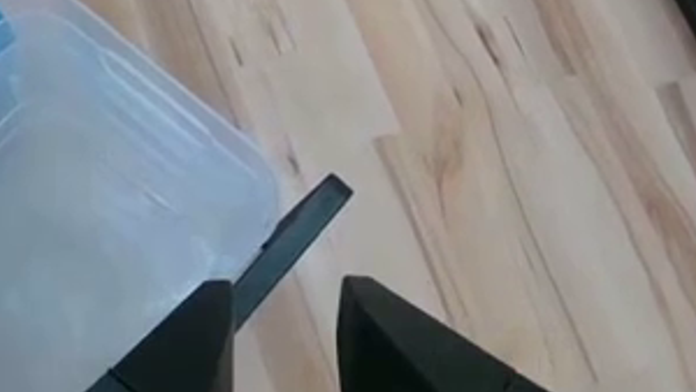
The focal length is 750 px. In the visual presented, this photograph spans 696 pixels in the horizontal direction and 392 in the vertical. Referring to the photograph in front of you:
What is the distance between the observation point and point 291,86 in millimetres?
473

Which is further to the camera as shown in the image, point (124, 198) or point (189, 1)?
point (189, 1)

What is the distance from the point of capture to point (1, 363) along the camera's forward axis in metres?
0.343

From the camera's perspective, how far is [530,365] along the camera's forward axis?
46.7 centimetres

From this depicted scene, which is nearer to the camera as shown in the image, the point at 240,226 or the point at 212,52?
the point at 240,226

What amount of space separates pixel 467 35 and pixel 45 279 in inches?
12.38

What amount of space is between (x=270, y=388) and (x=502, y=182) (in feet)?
0.639

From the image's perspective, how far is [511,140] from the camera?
19.88 inches

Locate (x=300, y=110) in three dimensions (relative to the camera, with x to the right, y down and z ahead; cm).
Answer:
(-3.1, -5.3, 47.0)

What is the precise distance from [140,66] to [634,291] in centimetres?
34.8

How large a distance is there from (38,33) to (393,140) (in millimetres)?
247

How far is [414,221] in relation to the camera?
47.1cm

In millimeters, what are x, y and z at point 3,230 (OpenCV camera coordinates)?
(-171, 17, 352)

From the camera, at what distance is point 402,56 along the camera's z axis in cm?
50.0

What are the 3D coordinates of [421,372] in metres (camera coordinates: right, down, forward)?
(0.007, 0.017, 0.077)

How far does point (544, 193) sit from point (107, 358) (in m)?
0.288

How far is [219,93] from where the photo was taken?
45.8 centimetres

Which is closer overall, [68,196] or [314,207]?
[314,207]

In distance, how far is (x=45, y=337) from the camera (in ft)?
1.157

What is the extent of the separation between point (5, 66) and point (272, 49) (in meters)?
0.205

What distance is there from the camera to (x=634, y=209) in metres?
0.514

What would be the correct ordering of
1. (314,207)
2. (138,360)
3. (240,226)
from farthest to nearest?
(240,226) → (314,207) → (138,360)

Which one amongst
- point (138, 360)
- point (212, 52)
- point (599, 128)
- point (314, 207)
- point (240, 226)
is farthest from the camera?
point (599, 128)
